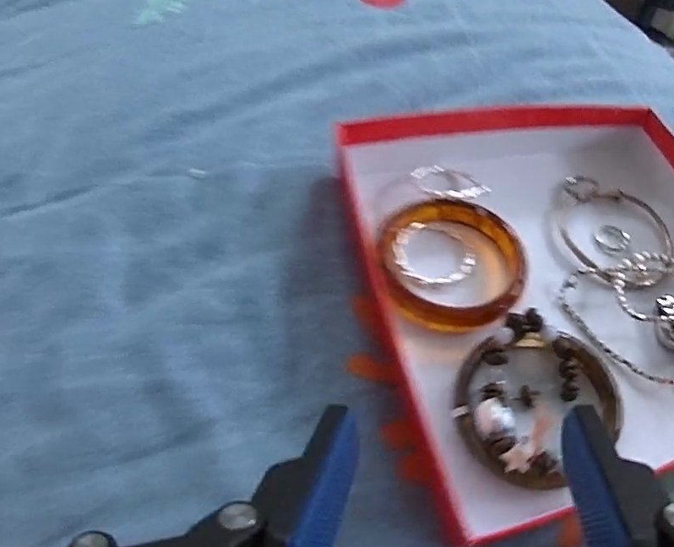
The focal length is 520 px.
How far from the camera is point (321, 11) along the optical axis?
0.405 m

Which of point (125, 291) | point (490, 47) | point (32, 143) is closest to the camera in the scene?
point (125, 291)

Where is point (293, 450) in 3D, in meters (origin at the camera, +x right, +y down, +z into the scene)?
(-0.019, 0.067, 0.193)

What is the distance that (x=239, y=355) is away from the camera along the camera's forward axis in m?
0.214

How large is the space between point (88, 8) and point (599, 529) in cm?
53.7

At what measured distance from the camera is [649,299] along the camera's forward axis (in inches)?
9.36

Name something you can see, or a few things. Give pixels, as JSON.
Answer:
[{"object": "thin twisted silver ring", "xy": [435, 258]}, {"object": "small ring", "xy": [610, 239]}, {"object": "beaded bracelet", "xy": [528, 381]}]

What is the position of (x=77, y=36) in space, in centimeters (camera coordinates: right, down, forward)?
(-23.6, -19.8, 37.5)

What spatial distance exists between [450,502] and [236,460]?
0.082 m

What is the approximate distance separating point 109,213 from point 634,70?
0.421m

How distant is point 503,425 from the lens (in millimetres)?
189

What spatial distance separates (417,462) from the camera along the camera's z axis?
0.632ft

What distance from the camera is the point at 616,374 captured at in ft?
0.704

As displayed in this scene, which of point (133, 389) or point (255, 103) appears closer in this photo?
point (133, 389)

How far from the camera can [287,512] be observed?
0.082 metres

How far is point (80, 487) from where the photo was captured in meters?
0.181

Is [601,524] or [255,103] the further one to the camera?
[255,103]

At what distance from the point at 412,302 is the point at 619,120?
0.187m
